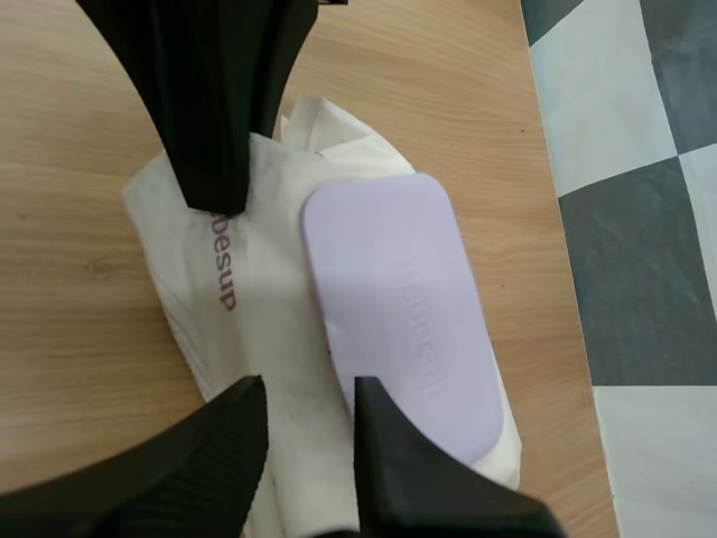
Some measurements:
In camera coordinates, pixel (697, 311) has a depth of 29 centimeters.
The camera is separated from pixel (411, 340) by 16 centimeters.
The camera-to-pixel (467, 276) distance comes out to 19 centimeters.
